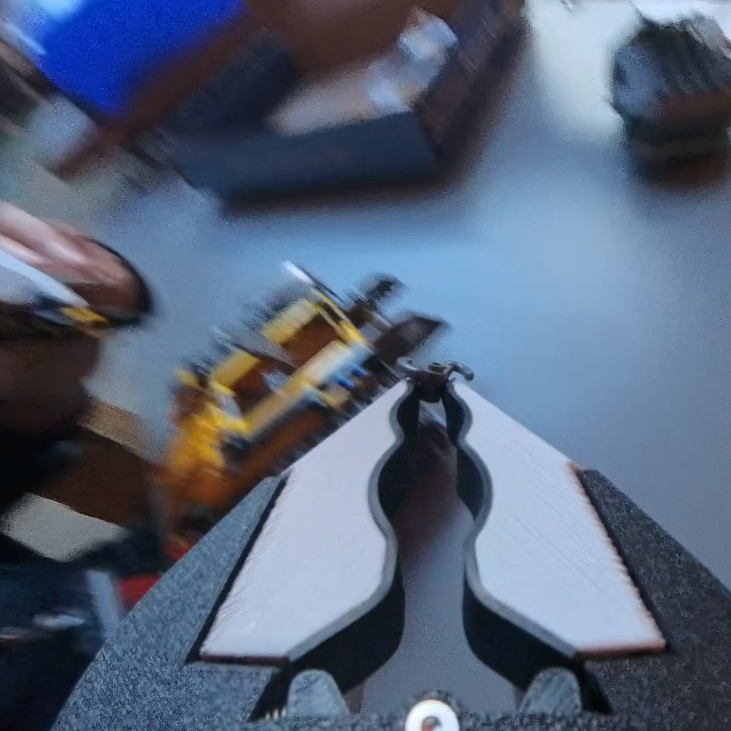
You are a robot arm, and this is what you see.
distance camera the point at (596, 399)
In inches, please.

8.3 in.

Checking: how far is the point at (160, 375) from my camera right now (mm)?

439 mm.

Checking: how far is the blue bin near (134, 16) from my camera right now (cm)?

70.2 cm.

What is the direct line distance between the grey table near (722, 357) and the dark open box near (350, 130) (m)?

0.324 m.

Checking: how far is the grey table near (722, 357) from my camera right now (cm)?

19.0 cm.

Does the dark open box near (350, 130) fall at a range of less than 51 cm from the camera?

Yes.

